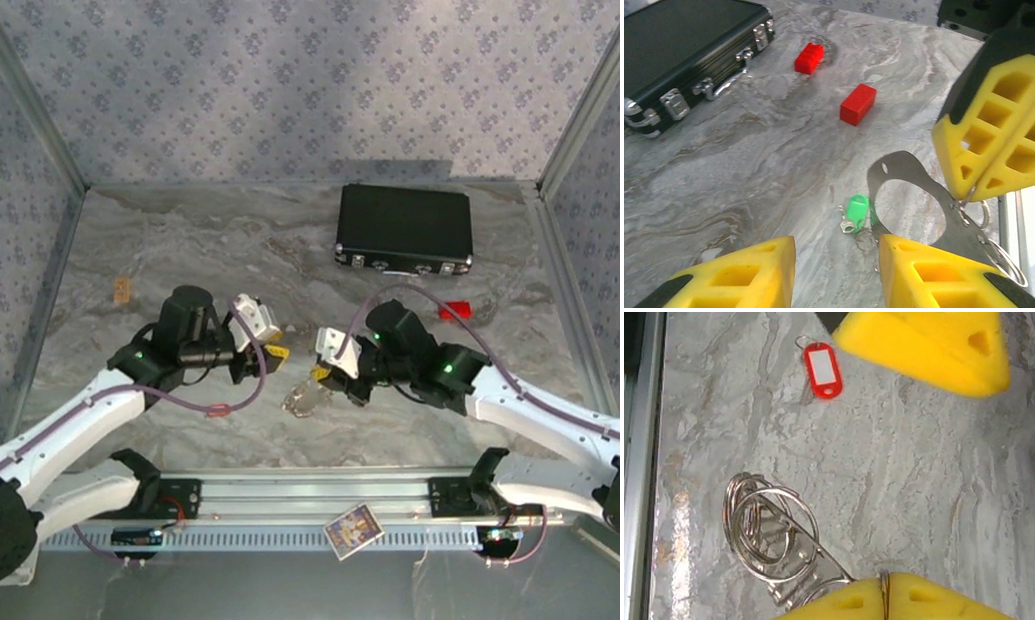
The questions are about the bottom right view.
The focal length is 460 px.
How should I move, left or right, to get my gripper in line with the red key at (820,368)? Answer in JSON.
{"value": "left"}
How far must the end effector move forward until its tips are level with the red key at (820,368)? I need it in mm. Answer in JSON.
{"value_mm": 246}
